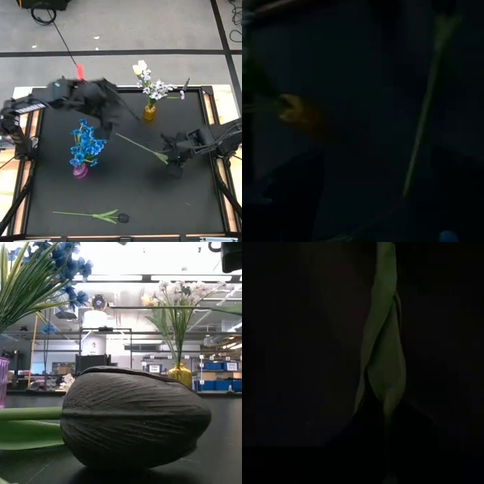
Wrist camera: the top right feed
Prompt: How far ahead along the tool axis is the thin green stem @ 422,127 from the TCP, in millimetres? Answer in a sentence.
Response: The along-axis distance from the fingertips to the thin green stem @ 422,127 works out to 295mm.

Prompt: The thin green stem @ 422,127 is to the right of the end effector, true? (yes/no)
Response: yes

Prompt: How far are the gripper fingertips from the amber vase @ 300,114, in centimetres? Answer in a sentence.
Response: Measured at the fingertips, my distance to the amber vase @ 300,114 is 31.7cm.

